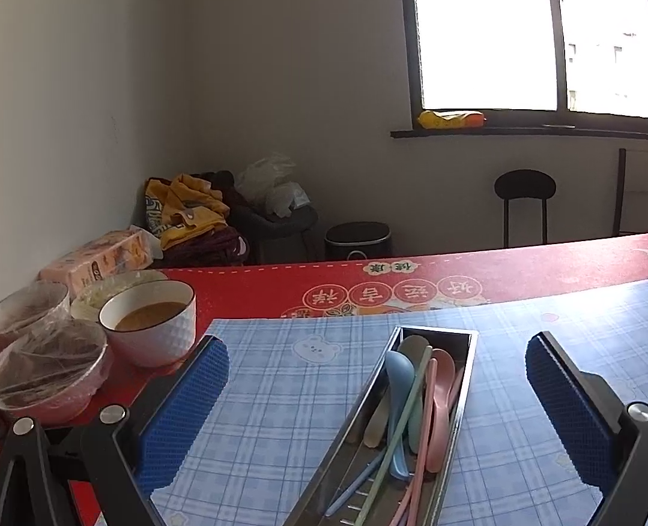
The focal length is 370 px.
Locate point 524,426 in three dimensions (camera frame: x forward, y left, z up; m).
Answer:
(0.291, -0.184, -0.163)

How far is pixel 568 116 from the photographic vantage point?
4.127 feet

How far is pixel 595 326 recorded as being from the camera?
1.300 feet

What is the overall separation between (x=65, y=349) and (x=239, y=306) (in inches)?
11.71

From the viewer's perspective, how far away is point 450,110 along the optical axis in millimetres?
1329

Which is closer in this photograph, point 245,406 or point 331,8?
point 245,406

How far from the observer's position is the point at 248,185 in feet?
3.92

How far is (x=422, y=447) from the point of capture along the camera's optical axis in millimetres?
277

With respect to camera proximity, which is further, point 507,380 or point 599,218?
point 599,218

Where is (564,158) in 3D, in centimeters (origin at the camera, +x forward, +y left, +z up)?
(122.9, -97.2, 41.7)

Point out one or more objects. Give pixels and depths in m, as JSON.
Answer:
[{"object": "long steel tray", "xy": [361, 486], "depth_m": 0.270}, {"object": "tissue pack", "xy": [101, 260], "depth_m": 0.663}]

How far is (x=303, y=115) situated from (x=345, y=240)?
0.49 meters

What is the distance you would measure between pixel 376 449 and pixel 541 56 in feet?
5.35

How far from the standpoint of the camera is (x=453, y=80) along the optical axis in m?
1.31

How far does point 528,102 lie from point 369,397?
149.9 cm

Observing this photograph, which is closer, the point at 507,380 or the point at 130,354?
the point at 507,380

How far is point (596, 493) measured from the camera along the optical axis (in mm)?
196

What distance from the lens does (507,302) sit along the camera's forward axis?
0.50 m
